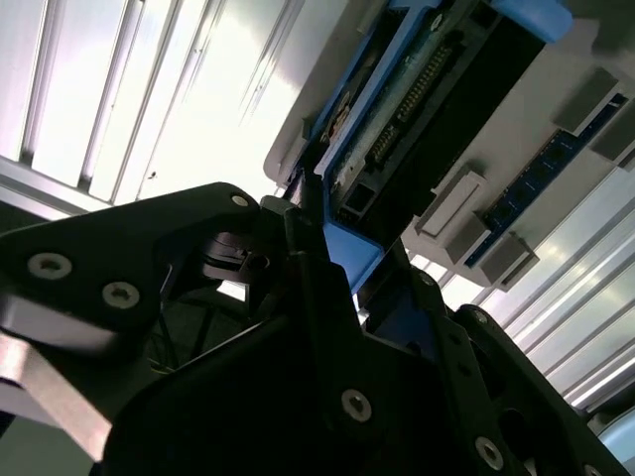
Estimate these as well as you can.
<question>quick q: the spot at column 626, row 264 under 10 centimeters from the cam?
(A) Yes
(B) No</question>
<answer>(B)</answer>
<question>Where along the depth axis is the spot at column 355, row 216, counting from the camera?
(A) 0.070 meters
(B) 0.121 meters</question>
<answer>(B)</answer>
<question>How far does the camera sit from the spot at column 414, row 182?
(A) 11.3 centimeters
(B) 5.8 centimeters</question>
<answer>(A)</answer>
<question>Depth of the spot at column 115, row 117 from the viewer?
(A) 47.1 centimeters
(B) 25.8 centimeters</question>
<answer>(B)</answer>
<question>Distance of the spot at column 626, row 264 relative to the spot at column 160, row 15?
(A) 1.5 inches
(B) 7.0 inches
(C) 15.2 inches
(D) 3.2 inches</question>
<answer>(C)</answer>
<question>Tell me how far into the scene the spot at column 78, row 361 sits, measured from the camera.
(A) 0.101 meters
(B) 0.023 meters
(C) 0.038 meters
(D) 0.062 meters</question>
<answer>(D)</answer>
